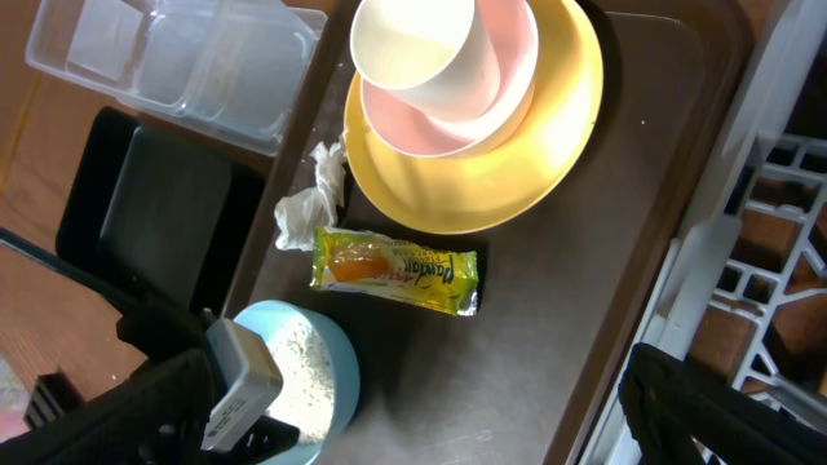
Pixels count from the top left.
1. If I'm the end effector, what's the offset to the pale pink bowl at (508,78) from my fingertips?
2.3 inches to the right, 2.0 inches up, 7.6 inches forward.
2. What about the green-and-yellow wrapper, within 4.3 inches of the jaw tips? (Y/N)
N.
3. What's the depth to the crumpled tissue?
13.0 inches.
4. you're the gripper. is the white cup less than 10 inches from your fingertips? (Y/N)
Y.
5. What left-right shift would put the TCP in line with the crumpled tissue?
3.1 inches to the left.
